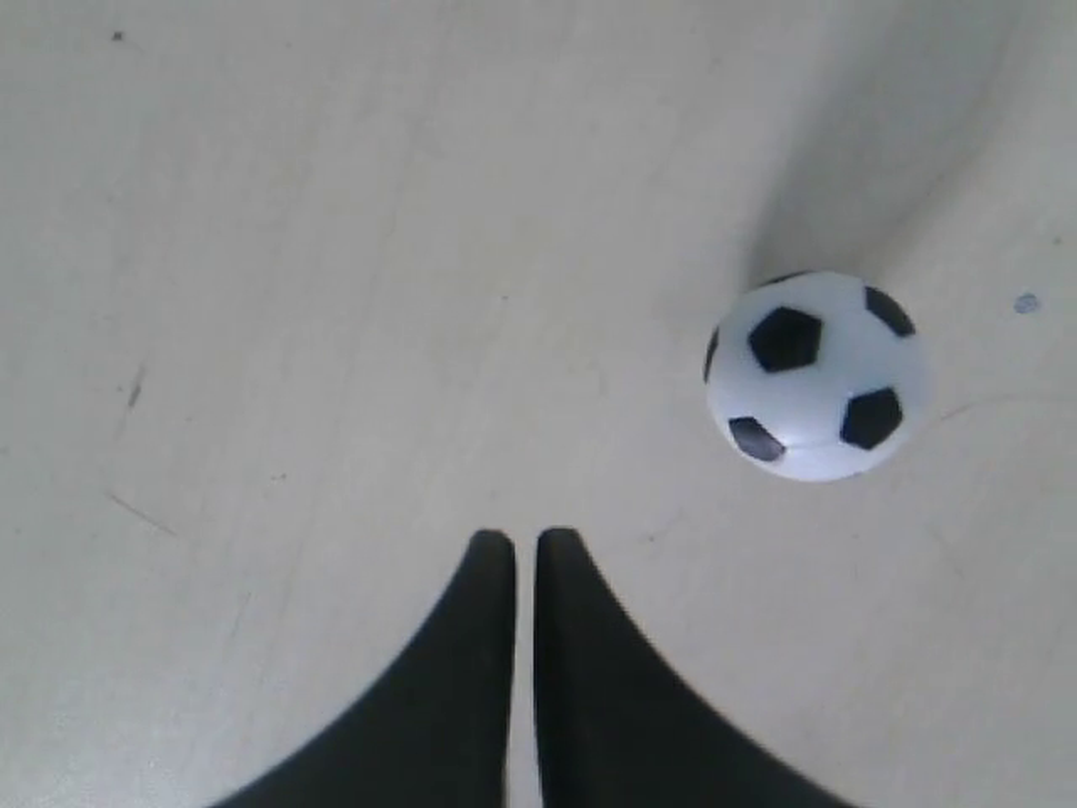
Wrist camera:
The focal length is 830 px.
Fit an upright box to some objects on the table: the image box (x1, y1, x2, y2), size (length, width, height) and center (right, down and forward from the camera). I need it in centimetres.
black white soccer ball: [703, 273, 931, 481]; [3.3, 2.8, 3.4]; [4.4, -0.7, 14.2] cm

